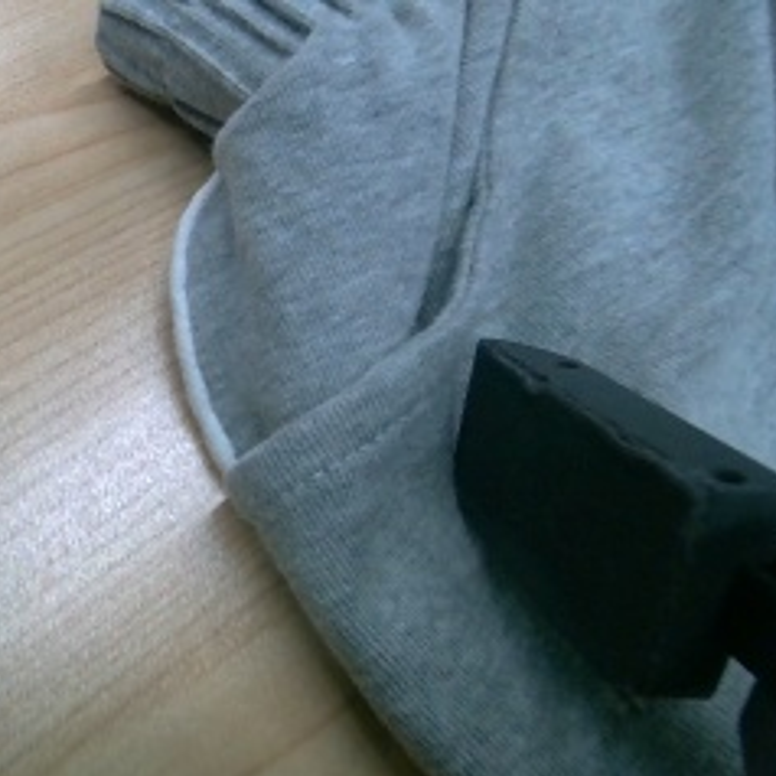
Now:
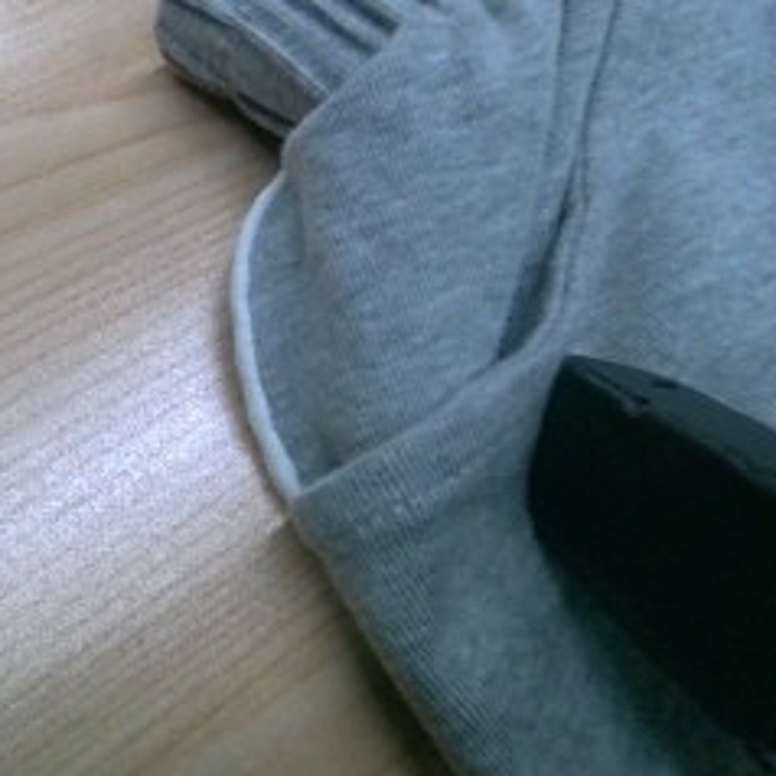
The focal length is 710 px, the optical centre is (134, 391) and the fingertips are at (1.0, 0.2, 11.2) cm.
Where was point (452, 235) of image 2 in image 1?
[364, 222]
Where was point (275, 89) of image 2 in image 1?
[206, 94]
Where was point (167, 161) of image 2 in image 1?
[112, 166]
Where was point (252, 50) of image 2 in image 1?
[183, 58]
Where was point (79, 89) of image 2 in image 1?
[27, 102]
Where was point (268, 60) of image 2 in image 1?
[198, 66]
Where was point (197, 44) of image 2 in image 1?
[134, 54]
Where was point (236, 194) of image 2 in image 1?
[176, 194]
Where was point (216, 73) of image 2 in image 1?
[154, 81]
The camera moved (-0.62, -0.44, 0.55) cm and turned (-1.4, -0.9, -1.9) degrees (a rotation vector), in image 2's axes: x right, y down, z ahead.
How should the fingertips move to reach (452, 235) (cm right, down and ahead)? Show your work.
Same point in image 1: (364, 222)
Lens distortion: small
Corrected for the turn = (364, 222) rotated by (1.4, 0.9, 1.9) degrees = (384, 211)
Shift in x = 384 - 452 = -68 px
Pixels from centre = 384 - 134 = 250 px
Depth = (focal length * move right - pixels from centre * move ahead) / shift = (710 * (-0.62) - 250 * 0.55) / (-68) = (-440.2 - 137.5) / (-68) = -577.7 / (-68) = 8.5 cm
Right of the camera = (x - centre x) * depth / focal length = (452 - 134) * 8.5 / 710 = 3.8 cm
Down from the camera = (y - centre y) * depth / focal length = (235 - 391) * 8.5 / 710 = -1.9 cm
Offset = (right, down, depth) - fingertips = (3.8, -1.9, 8.5) - (1.0, 0.2, 11.2) = (2.8, -2.1, -2.7) cm
Between the fingers? no
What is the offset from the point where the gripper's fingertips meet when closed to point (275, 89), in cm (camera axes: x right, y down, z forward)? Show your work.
Same point in image 1: (206, 94)
Lens distortion: small
Corrected for the turn = (206, 94) rotated by (1.4, 0.9, 1.9) degrees = (228, 76)
Shift in x = 228 - 275 = -47 px
Pixels from centre = 228 - 134 = 94 px
Depth = (focal length * move right - pixels from centre * move ahead) / shift = (710 * (-0.62) - 94 * 0.55) / (-47) = (-440.2 - 51.7) / (-47) = -491.9 / (-47) = 10.5 cm
Right of the camera = (x - centre x) * depth / focal length = (275 - 134) * 10.5 / 710 = 2.1 cm
Down from the camera = (y - centre y) * depth / focal length = (89 - 391) * 10.5 / 710 = -4.5 cm
Offset = (right, down, depth) - fingertips = (2.1, -4.5, 10.5) - (1.0, 0.2, 11.2) = (1.1, -4.7, -0.7) cm
Between the fingers? no
